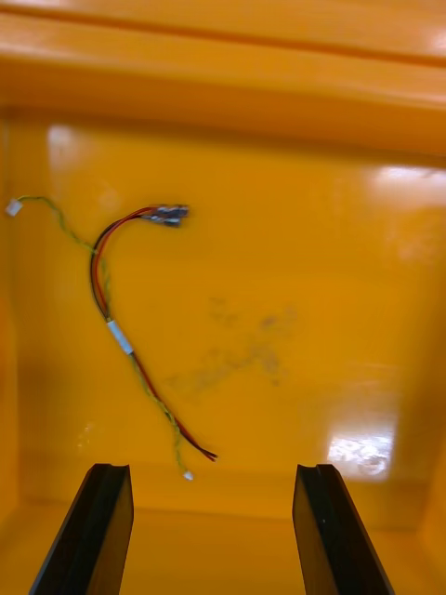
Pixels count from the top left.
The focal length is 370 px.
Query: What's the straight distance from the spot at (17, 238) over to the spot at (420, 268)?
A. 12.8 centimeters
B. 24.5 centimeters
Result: B
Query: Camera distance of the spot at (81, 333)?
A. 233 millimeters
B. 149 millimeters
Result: A
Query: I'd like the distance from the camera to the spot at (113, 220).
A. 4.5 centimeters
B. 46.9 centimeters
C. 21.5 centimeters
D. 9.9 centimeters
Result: C
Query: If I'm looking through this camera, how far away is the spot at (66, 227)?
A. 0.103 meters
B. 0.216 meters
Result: B
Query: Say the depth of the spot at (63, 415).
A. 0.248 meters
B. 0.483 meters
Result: A
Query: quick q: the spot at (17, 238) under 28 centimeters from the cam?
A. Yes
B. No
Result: A
